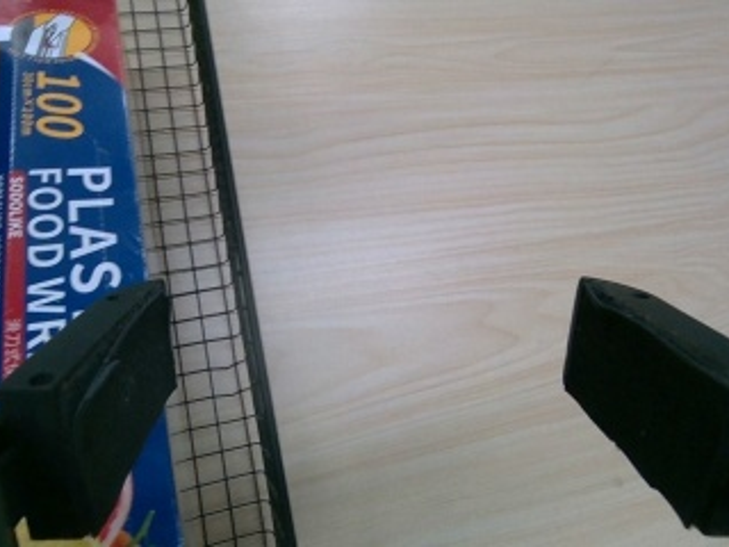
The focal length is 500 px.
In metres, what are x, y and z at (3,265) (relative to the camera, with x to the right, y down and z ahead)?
(-0.108, -0.002, 0.139)

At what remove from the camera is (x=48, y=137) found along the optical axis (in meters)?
0.157

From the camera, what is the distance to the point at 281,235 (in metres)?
0.263

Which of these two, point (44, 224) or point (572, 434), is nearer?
point (44, 224)

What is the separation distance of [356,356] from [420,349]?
0.036 metres

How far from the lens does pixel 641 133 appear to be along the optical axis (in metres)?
0.352

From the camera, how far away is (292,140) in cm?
27.9

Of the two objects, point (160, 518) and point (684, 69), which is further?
point (684, 69)

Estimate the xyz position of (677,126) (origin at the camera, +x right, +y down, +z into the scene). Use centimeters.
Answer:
(21.7, -10.3, 36.3)

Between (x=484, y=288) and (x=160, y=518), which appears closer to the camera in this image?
(x=160, y=518)

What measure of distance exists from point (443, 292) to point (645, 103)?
214 millimetres

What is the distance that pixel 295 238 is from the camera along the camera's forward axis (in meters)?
0.265

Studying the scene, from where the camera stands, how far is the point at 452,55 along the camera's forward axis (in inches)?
12.80

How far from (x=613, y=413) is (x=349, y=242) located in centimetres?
19.6

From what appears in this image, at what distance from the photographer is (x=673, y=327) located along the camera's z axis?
0.080 metres

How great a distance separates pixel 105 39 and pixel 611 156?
12.06 inches

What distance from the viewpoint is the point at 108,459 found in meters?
0.070

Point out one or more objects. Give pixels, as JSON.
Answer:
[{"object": "black wire basket", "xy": [228, 229]}]
